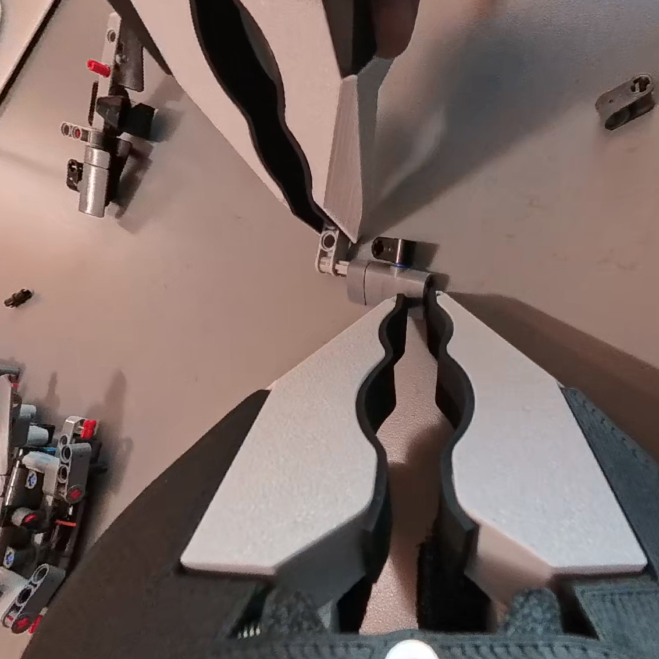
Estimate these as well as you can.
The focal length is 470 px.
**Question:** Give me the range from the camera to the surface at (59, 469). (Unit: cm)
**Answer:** 21.3

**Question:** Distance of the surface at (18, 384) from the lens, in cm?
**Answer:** 28.4

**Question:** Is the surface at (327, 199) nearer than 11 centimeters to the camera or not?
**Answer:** No

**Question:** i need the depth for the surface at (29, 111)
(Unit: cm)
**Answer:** 36.0

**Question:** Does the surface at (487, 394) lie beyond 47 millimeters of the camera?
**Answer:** Yes

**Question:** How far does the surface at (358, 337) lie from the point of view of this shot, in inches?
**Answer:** 4.4

